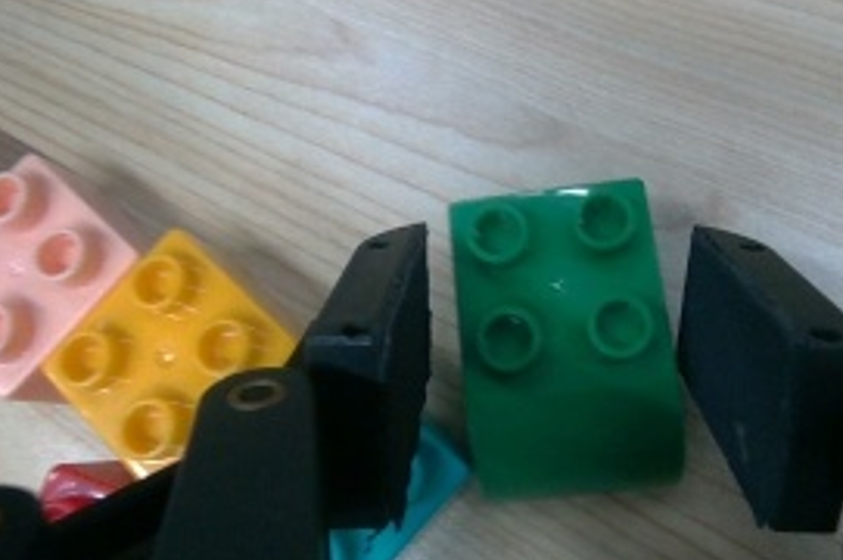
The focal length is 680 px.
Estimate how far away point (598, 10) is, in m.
0.138
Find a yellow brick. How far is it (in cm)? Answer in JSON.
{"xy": [178, 331], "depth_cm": 10.9}
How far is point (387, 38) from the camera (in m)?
0.142
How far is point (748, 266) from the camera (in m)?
0.083
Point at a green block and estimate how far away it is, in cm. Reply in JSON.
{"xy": [570, 378], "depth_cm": 10.0}
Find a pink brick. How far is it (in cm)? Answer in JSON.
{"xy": [13, 275], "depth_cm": 11.4}
